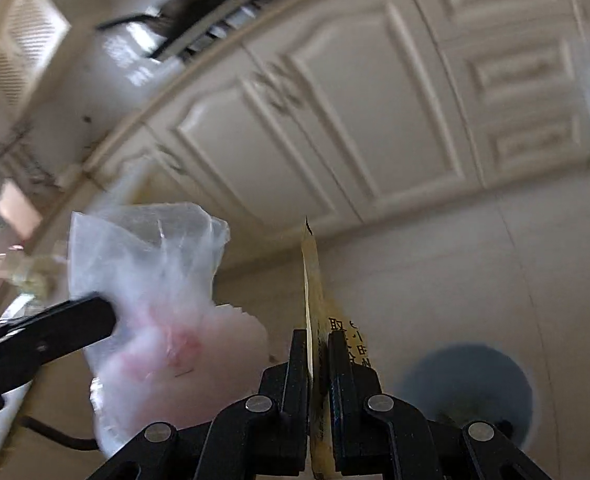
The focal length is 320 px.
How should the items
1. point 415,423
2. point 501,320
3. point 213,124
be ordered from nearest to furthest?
point 415,423
point 501,320
point 213,124

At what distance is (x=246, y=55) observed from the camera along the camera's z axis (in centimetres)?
67.7

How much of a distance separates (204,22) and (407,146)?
64.8 cm

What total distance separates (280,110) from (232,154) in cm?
20.6

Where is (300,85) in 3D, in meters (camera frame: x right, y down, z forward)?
(0.010, -0.373, 0.720)

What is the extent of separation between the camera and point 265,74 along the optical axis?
709 mm

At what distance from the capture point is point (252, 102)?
0.77 meters

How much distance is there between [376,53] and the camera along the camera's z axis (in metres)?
0.63

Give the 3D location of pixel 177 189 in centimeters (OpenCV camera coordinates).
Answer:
(-39.9, -17.2, 103.6)

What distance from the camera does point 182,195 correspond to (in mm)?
1053

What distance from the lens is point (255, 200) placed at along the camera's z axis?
1.03 meters

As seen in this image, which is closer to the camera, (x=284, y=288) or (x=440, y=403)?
(x=440, y=403)

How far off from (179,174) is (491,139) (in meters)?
0.93

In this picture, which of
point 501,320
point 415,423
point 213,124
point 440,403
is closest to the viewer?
point 415,423

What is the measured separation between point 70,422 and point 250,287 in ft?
2.81

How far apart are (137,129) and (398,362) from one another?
38.97 inches

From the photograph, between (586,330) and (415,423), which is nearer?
(415,423)

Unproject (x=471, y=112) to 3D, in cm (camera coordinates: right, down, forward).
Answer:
(43.2, -32.5, 67.5)

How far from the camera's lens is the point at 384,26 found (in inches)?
22.60

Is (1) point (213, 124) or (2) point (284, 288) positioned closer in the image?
(1) point (213, 124)

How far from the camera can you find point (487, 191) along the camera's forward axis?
84.9cm

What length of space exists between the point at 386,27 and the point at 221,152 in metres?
0.56

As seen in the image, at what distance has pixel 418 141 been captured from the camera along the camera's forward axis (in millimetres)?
773
